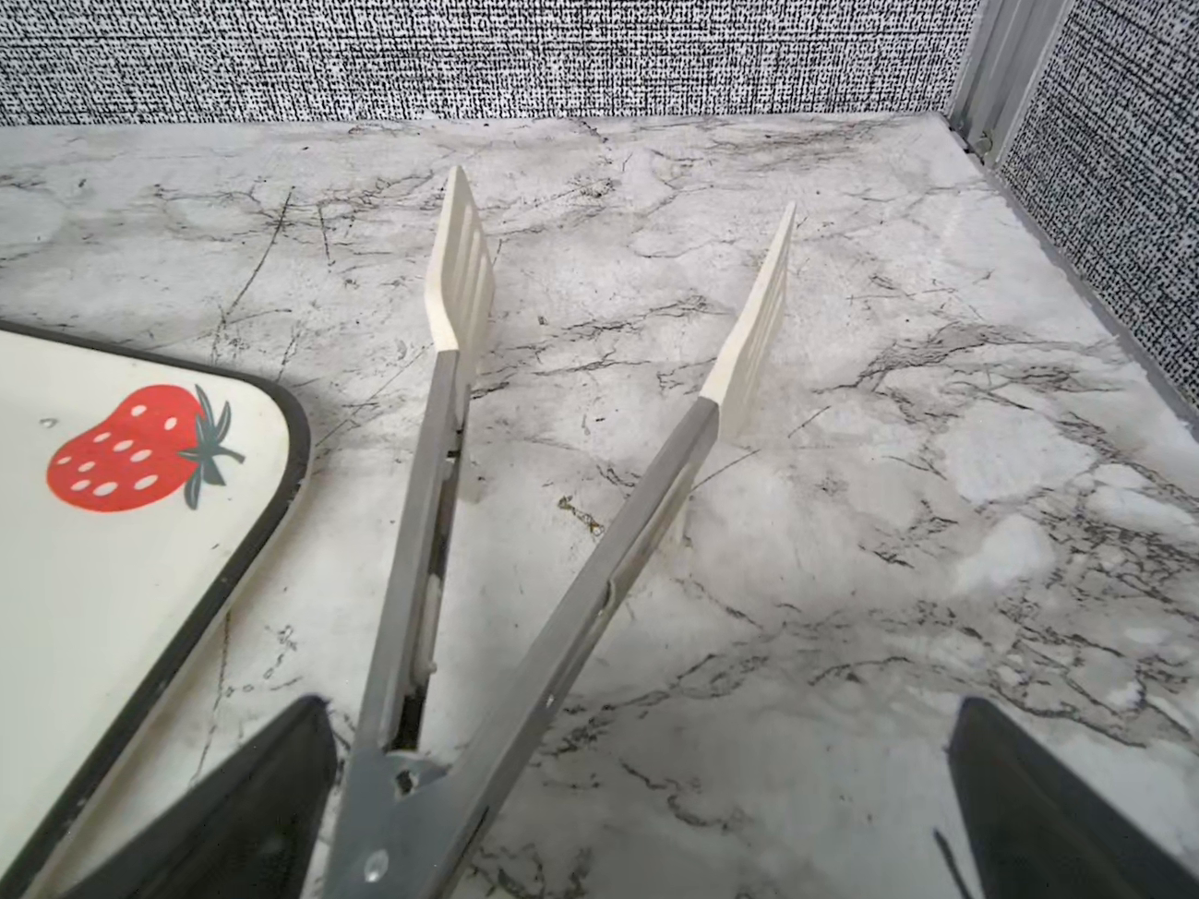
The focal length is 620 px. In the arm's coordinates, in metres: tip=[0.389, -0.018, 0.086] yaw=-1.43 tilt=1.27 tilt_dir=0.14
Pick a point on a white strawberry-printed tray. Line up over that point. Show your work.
White strawberry-printed tray: at (42, 489)
Spot straight below the gripper: (637, 854)
Gap right in the image ≈ -0.198 m
Gap up in the image ≈ 0.094 m
Image right, in the arm's axes = (cos(yaw), sin(yaw)) = (cos(-1.43), sin(-1.43)) = (0.140, -0.990)
Image up, in the arm's axes = (-sin(yaw), cos(yaw)) = (0.990, 0.140)
Move = gap right · image right + gap up · image up = -0.198 · (0.140, -0.990) + 0.094 · (0.990, 0.140) = (0.065, 0.209) m
New position = tip + move = (0.389, -0.018) + (0.065, 0.209) = (0.454, 0.191) m
Distance to move = √(0.065² + 0.209²) = 0.219 m
Lined up already (within 0.02 m)? 0.219 ≥ 0.02, so no
